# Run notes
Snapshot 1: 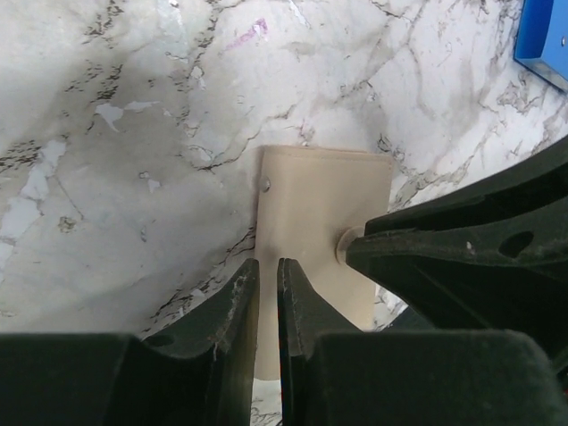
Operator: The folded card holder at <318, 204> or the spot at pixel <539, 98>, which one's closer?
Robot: The folded card holder at <318, 204> is closer to the camera.
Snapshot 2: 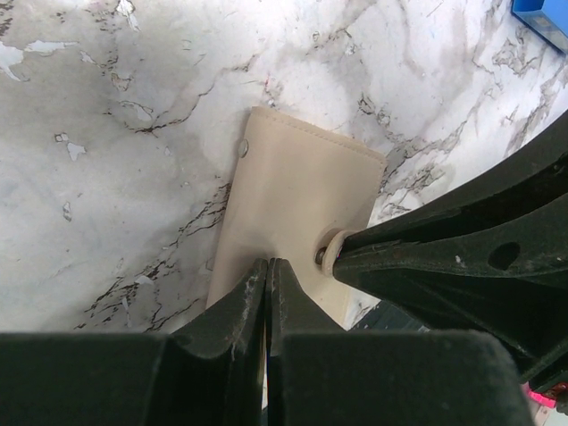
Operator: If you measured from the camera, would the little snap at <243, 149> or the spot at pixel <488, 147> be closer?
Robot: The little snap at <243, 149> is nearer the lens.
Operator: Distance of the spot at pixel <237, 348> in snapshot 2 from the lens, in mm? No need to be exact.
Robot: I'd say 68 millimetres.
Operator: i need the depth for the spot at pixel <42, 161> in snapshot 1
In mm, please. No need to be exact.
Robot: I'd say 117 millimetres.
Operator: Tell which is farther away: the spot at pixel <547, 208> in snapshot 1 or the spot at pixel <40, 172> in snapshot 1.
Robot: That's the spot at pixel <40, 172> in snapshot 1.
